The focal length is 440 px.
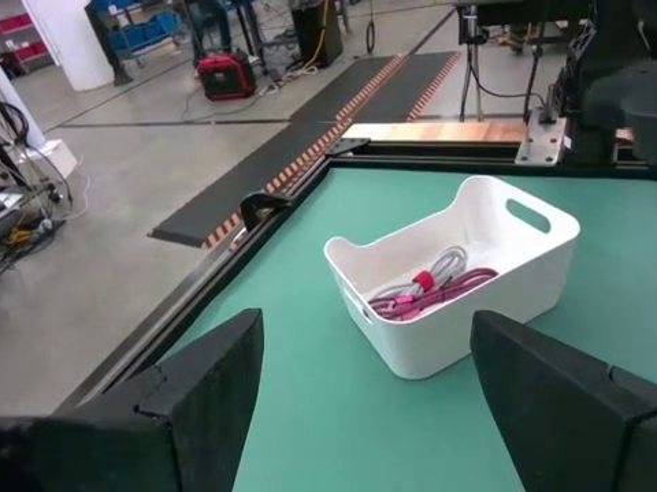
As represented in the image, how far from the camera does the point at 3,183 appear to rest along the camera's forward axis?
10.508 ft

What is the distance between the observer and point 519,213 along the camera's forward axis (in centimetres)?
50.3

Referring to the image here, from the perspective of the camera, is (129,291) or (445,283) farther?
(129,291)

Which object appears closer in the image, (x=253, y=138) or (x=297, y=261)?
(x=297, y=261)

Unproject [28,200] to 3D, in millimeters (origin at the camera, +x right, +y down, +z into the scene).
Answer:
(-1954, -298, 2864)

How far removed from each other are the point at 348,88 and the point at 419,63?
0.617 meters

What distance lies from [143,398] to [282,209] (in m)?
0.583

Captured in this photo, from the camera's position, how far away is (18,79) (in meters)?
5.551

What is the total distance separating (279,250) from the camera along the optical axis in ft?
1.933

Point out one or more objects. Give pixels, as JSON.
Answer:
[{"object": "magenta-red cable", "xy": [438, 294]}]

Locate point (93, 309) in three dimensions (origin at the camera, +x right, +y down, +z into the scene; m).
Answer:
(-1.092, 0.296, 2.051)

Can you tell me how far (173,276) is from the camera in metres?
2.103

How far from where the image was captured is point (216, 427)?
0.074m

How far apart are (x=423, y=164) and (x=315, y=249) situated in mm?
218

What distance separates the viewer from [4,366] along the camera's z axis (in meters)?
1.879

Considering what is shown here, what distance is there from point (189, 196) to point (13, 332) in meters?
1.150

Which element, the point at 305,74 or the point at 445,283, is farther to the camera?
the point at 305,74

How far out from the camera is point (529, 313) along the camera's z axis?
39.1 cm
